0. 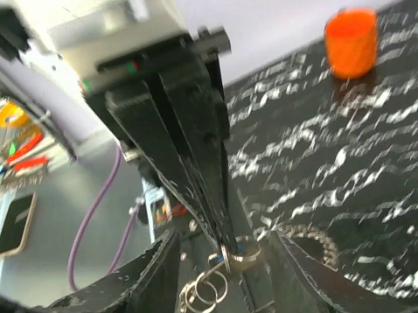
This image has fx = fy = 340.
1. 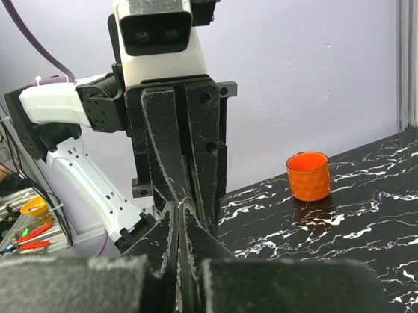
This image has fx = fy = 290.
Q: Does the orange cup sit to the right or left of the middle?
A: right
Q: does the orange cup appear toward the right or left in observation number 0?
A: right
